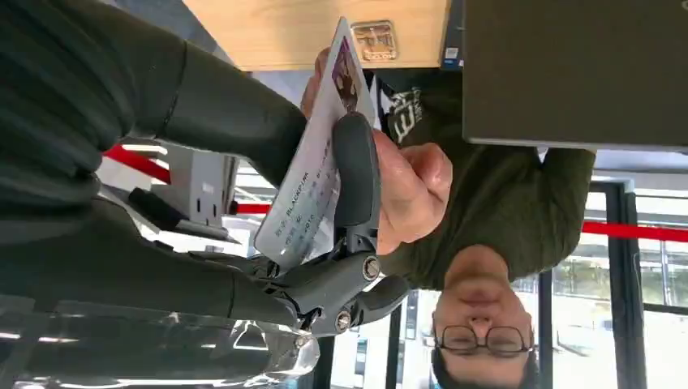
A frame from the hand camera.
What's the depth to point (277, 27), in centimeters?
51.6 centimeters.
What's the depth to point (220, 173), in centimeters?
132.4 centimeters.
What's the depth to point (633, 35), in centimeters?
24.2 centimeters.
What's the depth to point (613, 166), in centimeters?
274.8 centimeters.
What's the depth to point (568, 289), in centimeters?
272.5 centimeters.
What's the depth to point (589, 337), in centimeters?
260.6 centimeters.
